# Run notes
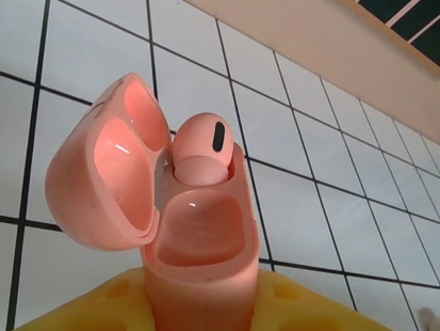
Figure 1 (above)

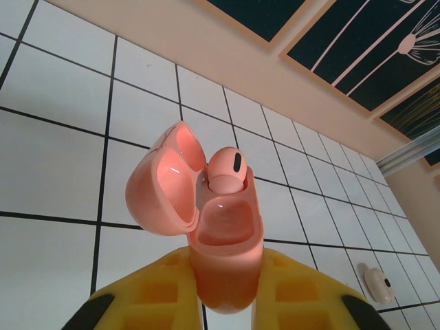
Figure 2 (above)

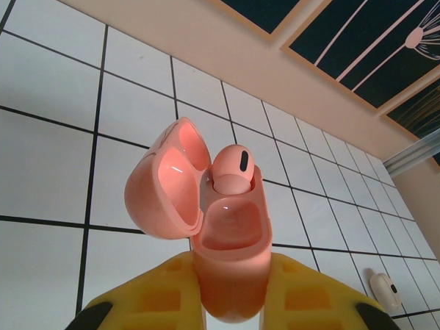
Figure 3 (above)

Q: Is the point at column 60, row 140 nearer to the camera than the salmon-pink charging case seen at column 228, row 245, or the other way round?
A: Looks like the salmon-pink charging case seen at column 228, row 245.
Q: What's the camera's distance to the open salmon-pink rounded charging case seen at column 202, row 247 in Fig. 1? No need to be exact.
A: Roughly 8 centimeters from the viewpoint.
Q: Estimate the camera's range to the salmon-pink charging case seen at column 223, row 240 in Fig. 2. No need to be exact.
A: Its depth is about 8 centimeters.
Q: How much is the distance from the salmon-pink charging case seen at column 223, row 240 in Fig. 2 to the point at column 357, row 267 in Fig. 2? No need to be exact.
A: Around 46 centimeters, point to point.
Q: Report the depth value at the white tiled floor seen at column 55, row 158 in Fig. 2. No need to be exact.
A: 25 centimeters or so.
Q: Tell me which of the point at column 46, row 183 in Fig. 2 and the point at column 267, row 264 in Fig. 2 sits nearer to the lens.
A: The point at column 267, row 264 in Fig. 2 is closer.
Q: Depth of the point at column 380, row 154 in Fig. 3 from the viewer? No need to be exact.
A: Maybe 83 centimeters.
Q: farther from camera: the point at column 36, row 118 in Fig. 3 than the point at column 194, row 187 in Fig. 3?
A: yes
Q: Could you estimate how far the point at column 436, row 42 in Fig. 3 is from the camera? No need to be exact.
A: It's about 53 centimeters away.
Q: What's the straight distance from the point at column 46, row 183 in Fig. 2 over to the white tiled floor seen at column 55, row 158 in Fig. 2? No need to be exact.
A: approx 3 centimeters
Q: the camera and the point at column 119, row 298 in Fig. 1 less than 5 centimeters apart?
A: no
